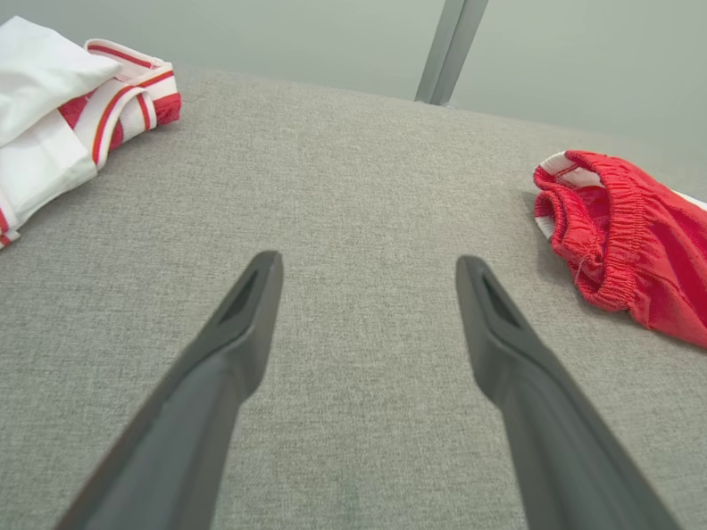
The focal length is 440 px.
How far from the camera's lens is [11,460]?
0.140 m

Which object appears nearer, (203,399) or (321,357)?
(203,399)

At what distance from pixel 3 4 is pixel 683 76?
1.028 metres

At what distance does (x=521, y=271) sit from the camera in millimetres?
256

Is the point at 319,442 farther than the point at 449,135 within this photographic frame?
No

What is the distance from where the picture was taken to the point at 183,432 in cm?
6.7

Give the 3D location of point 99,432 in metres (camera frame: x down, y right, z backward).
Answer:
(0.059, -0.089, -0.151)

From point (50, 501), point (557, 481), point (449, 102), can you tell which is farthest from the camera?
point (449, 102)

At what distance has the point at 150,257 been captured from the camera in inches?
7.95

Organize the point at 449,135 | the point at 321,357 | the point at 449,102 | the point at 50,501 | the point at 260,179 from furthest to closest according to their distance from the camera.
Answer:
1. the point at 449,102
2. the point at 449,135
3. the point at 260,179
4. the point at 321,357
5. the point at 50,501

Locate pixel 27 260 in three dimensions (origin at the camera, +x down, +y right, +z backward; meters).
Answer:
(-0.002, -0.143, -0.185)

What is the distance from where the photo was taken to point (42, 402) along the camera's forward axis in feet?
0.500

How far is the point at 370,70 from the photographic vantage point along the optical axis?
2.130 ft

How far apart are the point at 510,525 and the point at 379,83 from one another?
0.636 m

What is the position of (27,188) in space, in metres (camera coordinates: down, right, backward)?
(-0.035, -0.148, -0.191)

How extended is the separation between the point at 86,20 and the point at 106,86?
15.21 inches

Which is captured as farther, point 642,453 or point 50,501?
point 642,453

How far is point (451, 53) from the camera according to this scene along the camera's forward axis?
650mm

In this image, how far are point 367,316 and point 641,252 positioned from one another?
0.525 ft

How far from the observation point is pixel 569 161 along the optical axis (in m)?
0.271

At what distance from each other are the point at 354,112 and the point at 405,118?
0.046 m

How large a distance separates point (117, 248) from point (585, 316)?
0.247m

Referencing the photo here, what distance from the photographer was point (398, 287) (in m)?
0.226
